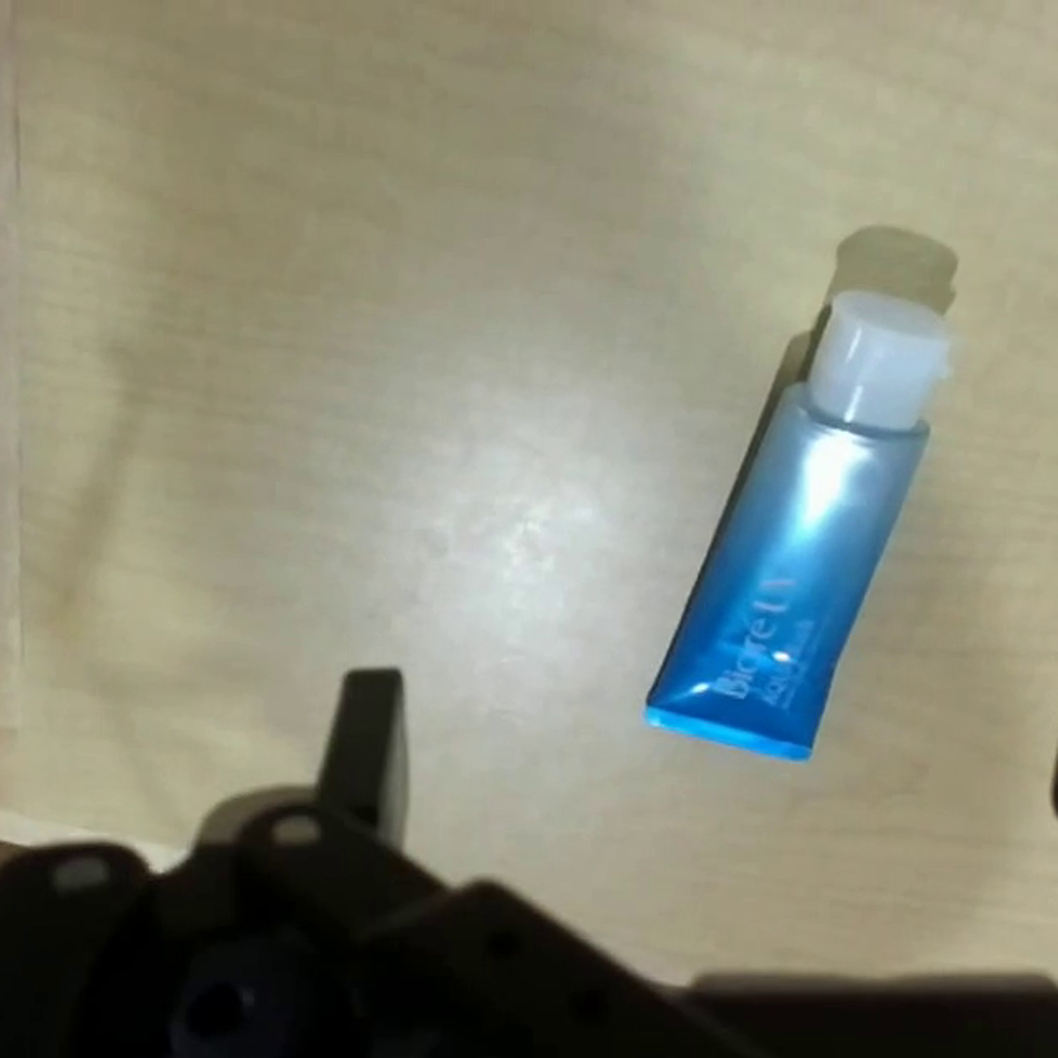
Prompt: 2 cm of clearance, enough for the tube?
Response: No

